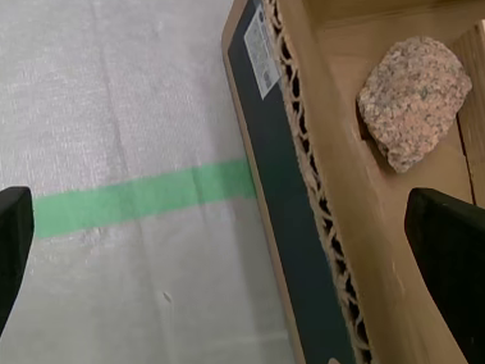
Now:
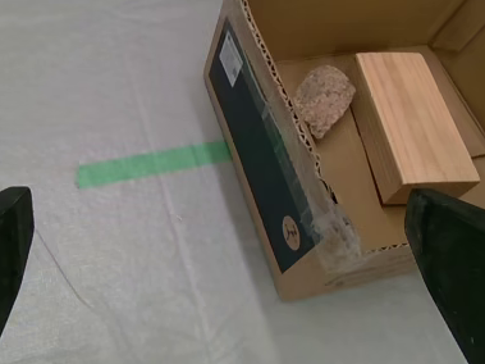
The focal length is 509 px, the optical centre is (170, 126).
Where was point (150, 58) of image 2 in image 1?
[138, 13]
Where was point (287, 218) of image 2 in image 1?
[336, 363]
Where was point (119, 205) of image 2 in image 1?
[76, 272]
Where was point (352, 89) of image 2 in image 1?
[466, 84]
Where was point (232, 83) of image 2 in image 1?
[262, 94]
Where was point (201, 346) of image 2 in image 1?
out of view
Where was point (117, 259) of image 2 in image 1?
[68, 361]
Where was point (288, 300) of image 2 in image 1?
out of view
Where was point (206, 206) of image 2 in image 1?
[210, 274]
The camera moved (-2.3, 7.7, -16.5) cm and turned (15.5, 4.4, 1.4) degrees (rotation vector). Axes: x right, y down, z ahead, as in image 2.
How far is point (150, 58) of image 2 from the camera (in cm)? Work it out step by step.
Match in image 1: (138, 13)
Lens distortion: small
Corrected for the turn = (138, 13) rotated by (-15.5, -4.4, -1.4) degrees = (98, 154)
Disparity in y = 154 − 58 = 96 px
Pixels from centre = 154 − 126 = 28 px
Depth = (focal length × move down − pixels from centre × move ahead) / disparity = (509 × 7.7 − 28 × (-16.5)) / 96 = (3919.3 − (-462)) / 96 = 4381.3 / 96 = 45.6 cm
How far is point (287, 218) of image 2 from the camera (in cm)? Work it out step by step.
Match in image 1: (336, 363)
Lens distortion: small
Corrected for the turn = (336, 363) rotated by (-15.5, -4.4, -1.4) degrees = (328, 546)
Disparity in y = 546 − 218 = 328 px
Pixels from centre = 546 − 126 = 420 px
Depth = (focal length × move down − pixels from centre × move ahead) / disparity = (509 × 7.7 − 420 × (-16.5)) / 328 = (3919.3 − (-6930)) / 328 = 10849.3 / 328 = 33.1 cm
